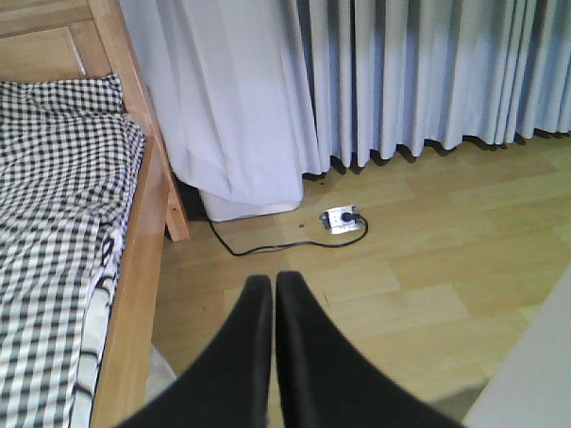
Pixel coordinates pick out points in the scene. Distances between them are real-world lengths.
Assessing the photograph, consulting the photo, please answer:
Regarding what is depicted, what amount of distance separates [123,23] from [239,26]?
31.6 cm

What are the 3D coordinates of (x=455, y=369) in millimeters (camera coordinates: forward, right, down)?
(1133, 395, 361)

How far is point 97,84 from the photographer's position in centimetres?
122.2

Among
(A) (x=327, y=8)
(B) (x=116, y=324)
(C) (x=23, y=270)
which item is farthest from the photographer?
(A) (x=327, y=8)

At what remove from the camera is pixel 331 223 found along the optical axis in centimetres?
156.7

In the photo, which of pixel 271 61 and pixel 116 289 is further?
pixel 271 61

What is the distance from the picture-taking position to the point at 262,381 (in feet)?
0.25

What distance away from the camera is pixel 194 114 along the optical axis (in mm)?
1399

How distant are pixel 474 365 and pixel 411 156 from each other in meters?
0.93

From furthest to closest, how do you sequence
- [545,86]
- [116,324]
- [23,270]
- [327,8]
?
[545,86] → [327,8] → [116,324] → [23,270]

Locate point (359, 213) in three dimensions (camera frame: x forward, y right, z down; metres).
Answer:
(1.577, 0.246, -0.002)

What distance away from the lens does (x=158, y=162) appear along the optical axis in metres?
1.35

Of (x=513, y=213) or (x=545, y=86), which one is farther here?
(x=545, y=86)

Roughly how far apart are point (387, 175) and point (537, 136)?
625 mm

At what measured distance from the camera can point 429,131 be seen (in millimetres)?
1810

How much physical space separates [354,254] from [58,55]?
39.67 inches

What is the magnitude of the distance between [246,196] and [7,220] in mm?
809

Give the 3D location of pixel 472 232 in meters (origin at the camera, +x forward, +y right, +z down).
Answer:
(1.483, 0.578, 0.056)

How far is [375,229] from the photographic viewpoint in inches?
60.77

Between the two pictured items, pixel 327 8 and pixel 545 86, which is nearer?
pixel 327 8

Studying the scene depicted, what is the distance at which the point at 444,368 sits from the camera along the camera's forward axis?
1.14 metres

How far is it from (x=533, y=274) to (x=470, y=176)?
19.02 inches

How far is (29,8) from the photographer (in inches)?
43.67
